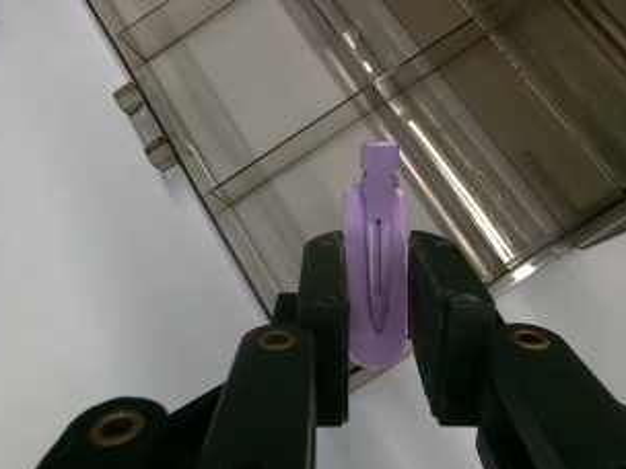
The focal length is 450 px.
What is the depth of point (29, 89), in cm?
18.2
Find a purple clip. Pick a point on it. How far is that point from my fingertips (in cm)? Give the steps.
Where the fingertips would meet: at (376, 272), depth: about 11.2 cm
Purple clip: at (373, 196), depth: about 9.2 cm
Forward = object depth - fingertip depth = 9.2 - 11.2 = -2.0 cm
Right of the fingertips: about -0.2 cm
Down from the fingertips: about -1.7 cm
Straight-line distance = sqrt(forward^2 + right^2 + down^2) = sqrt((-2.0)^2 + (-0.2)^2 + (-1.7)^2) = 2.6 cm
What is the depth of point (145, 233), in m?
0.166
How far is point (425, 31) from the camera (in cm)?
16.5
